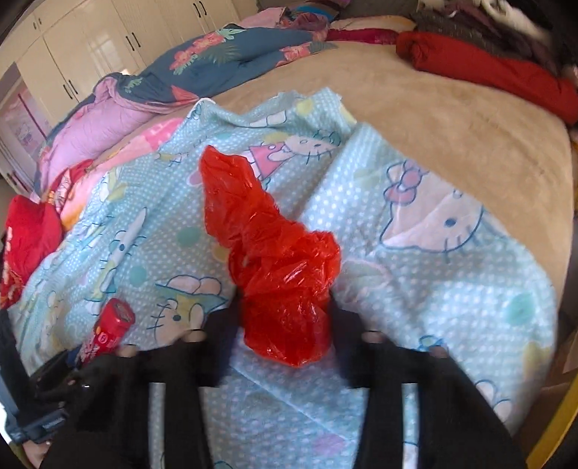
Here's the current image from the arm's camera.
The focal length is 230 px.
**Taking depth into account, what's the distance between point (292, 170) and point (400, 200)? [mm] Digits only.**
96

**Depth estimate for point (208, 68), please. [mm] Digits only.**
524

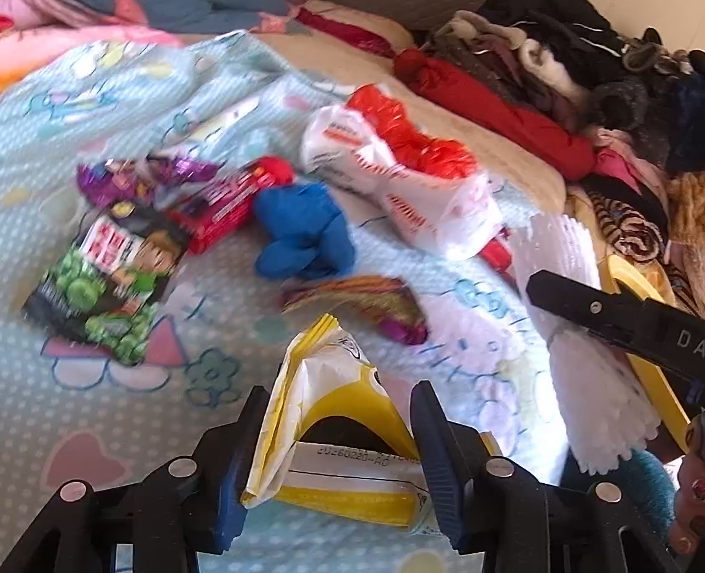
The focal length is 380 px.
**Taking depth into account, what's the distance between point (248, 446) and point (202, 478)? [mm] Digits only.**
16

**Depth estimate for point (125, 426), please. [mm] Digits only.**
113

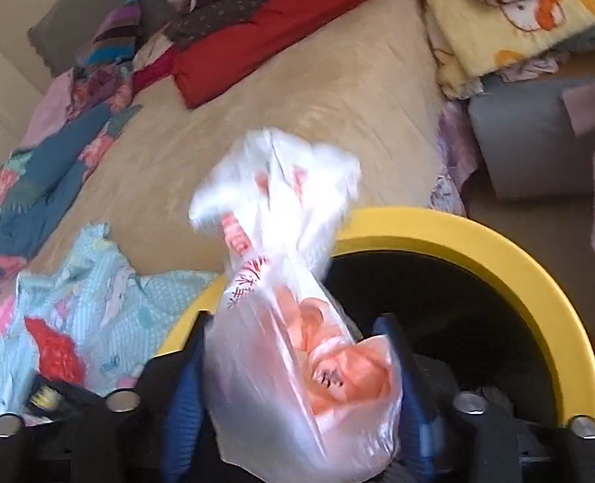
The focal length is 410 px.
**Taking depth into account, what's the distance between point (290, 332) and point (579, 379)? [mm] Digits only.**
127

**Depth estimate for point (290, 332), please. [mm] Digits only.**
102

